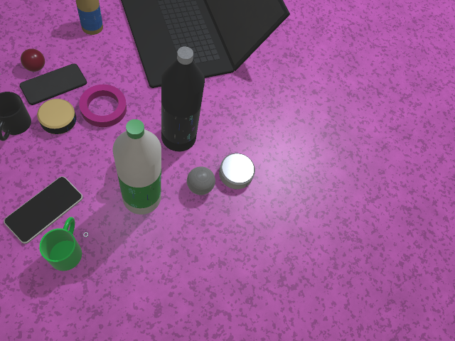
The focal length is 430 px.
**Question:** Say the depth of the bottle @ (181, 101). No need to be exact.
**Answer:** 865 millimetres

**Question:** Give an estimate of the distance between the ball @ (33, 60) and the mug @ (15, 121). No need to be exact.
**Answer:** 181 millimetres

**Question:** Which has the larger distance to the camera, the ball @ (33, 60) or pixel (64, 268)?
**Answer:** the ball @ (33, 60)

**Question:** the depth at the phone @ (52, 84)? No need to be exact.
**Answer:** 1081 millimetres

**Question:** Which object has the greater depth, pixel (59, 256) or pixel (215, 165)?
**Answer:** pixel (215, 165)

